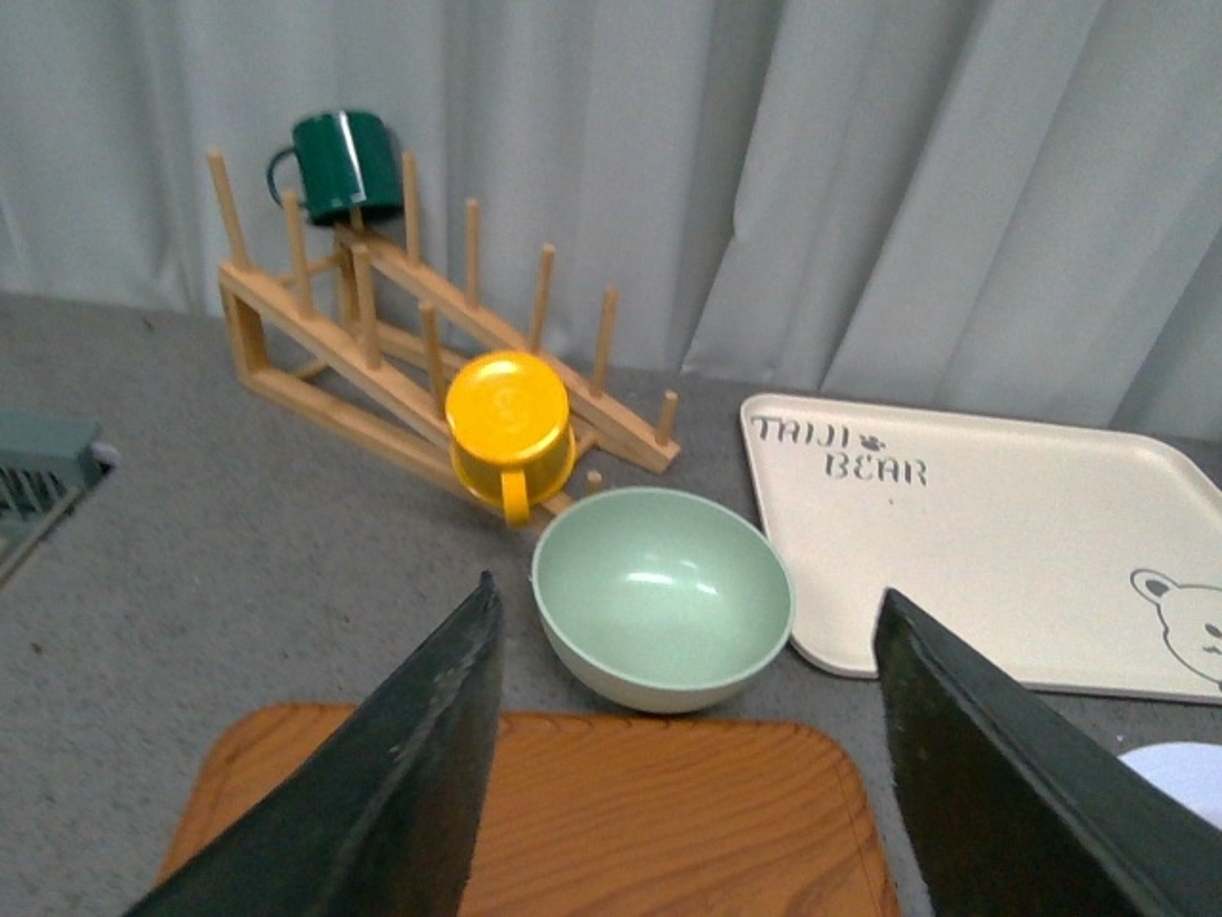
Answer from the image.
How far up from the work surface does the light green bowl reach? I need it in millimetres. 57
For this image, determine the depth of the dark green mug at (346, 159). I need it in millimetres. 546
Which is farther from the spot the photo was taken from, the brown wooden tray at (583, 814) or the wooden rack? wooden rack
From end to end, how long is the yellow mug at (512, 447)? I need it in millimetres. 95
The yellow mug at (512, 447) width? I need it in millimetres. 66
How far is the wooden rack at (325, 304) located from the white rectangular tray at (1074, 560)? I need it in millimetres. 585
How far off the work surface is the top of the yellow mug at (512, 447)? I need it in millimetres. 121
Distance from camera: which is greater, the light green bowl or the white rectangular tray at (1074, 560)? white rectangular tray
